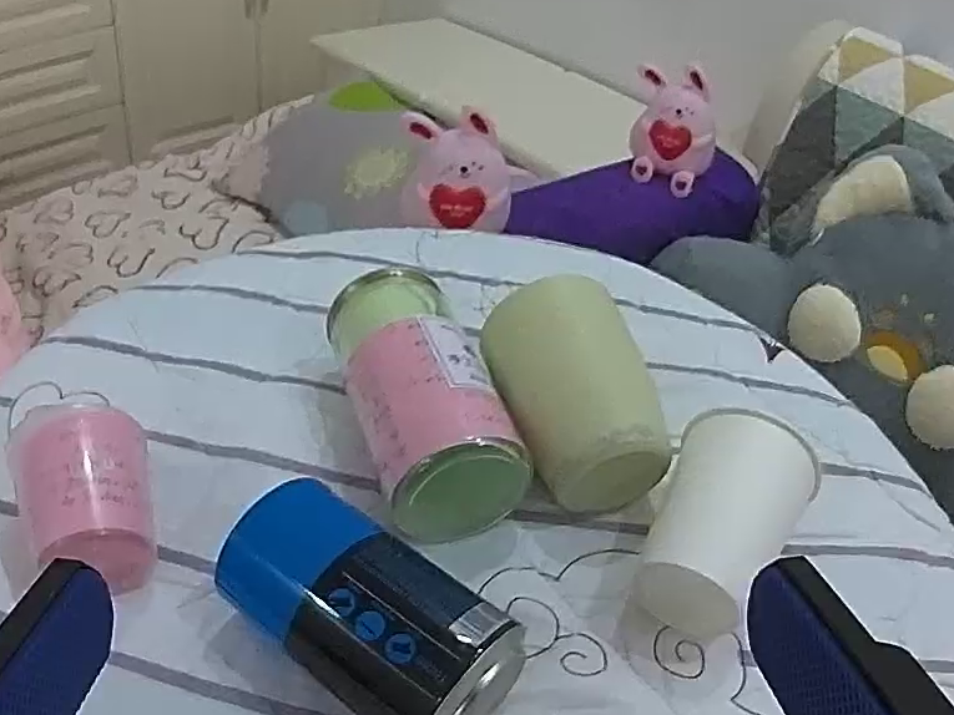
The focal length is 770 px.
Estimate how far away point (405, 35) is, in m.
1.74
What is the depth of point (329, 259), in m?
0.52
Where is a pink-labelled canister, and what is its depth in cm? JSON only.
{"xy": [452, 460], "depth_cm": 31.8}
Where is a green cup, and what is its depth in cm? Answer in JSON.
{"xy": [569, 370], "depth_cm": 35.8}
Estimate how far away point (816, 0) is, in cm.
105.3
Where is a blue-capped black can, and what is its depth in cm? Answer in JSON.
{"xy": [382, 623], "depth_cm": 25.0}
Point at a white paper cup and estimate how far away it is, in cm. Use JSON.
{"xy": [742, 482], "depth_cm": 30.4}
